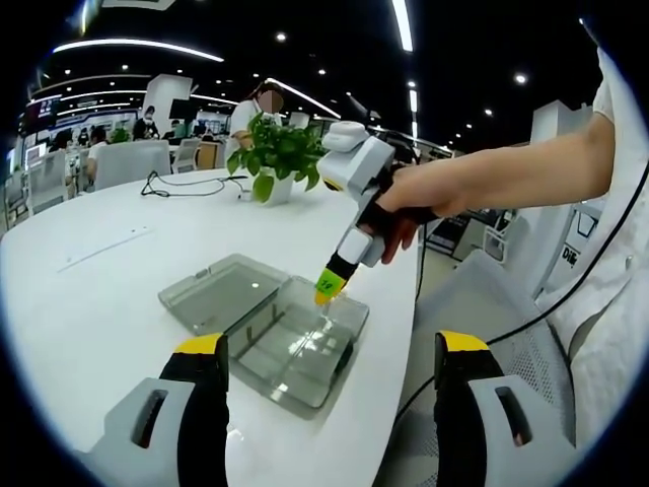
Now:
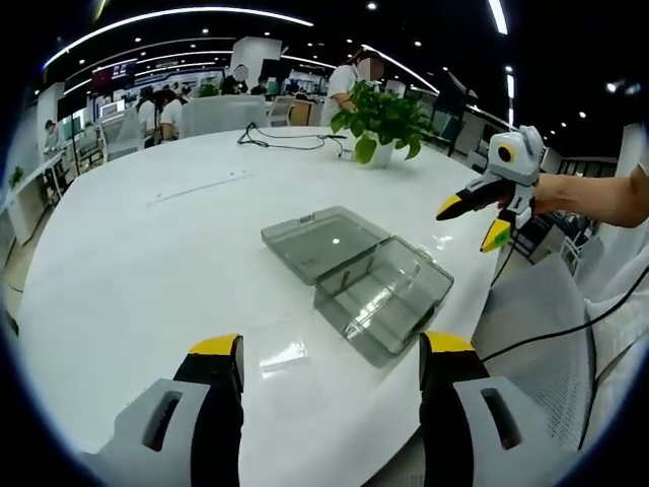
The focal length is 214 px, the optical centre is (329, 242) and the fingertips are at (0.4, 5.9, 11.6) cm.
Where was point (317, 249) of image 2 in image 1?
[216, 304]
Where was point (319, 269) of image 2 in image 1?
[221, 327]
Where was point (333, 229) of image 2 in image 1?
[231, 280]
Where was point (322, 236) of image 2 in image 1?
[221, 290]
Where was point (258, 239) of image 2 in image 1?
[157, 304]
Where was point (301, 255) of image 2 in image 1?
[200, 315]
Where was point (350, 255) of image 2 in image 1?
[251, 305]
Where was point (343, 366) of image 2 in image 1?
[271, 425]
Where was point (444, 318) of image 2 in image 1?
[369, 350]
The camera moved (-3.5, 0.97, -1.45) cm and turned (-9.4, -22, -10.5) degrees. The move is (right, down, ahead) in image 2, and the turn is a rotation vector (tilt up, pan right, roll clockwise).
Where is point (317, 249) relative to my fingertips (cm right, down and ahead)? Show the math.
Same point in image 1: (216, 304)
Lens distortion: too large to triangulate
Depth ≈ 28.8 cm
Right of the camera = (x - centre x) × depth / focal length = (317 - 329) × 28.8 / 214 = -1.6 cm
Down from the camera = (y - centre y) × depth / focal length = (249 - 242) × 28.8 / 214 = 0.9 cm
Offset = (right, down, depth) - fingertips = (-1.6, 0.9, 28.8) - (0.4, 5.9, 11.6) = (-2.0, -5.0, 17.2) cm
Would the fingertips close on that exact spot? no
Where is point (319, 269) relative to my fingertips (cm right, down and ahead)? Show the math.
Same point in image 1: (221, 327)
Lens distortion: too large to triangulate
Depth ≈ 25.4 cm
Right of the camera = (x - centre x) × depth / focal length = (319 - 329) × 25.4 / 214 = -1.2 cm
Down from the camera = (y - centre y) × depth / focal length = (269 - 242) × 25.4 / 214 = 3.2 cm
Offset = (right, down, depth) - fingertips = (-1.2, 3.2, 25.4) - (0.4, 5.9, 11.6) = (-1.6, -2.7, 13.8) cm
Would the fingertips close on that exact spot? no
